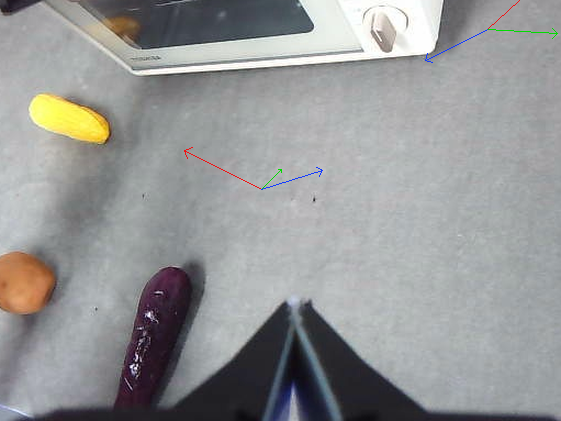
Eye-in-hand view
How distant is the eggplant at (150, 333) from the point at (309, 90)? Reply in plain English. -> My estimate is 0.289 metres.
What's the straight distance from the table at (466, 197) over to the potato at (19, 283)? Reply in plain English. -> Best guess: 0.471 metres.
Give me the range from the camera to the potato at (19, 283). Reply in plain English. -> Roughly 0.551 metres from the viewpoint.
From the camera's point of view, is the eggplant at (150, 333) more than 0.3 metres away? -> yes
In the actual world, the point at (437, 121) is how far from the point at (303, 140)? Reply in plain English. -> Looks like 0.133 metres.
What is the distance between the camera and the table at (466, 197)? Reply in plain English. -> Close to 0.414 metres.
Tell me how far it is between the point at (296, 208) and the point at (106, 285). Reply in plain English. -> I get 0.238 metres.
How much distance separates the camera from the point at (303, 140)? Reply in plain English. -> Looks like 0.505 metres.
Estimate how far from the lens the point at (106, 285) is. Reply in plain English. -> That's 0.559 metres.
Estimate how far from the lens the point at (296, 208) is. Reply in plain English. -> Depth: 0.485 metres.
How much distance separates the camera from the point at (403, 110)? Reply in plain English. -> Close to 0.465 metres.
